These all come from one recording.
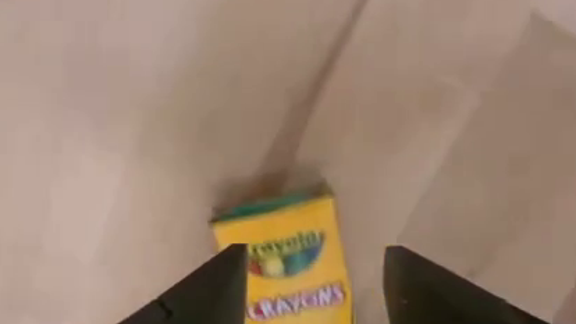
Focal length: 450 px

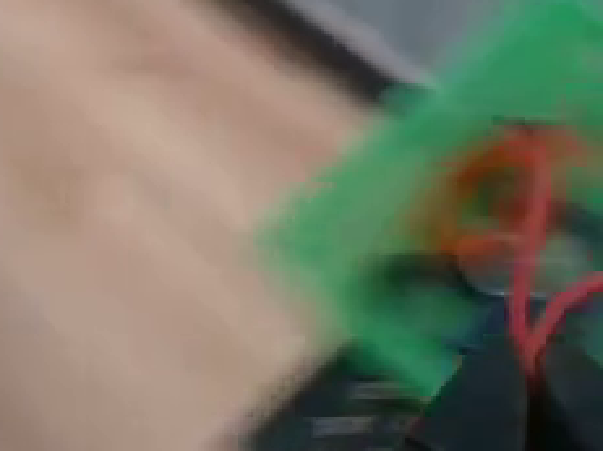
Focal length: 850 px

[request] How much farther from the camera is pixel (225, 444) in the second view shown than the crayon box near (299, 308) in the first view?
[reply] 0.270 m
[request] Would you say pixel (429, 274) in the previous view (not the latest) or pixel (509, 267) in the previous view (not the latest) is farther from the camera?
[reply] Pixel (509, 267) in the previous view (not the latest)
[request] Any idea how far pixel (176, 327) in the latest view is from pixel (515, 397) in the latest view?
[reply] 0.370 m
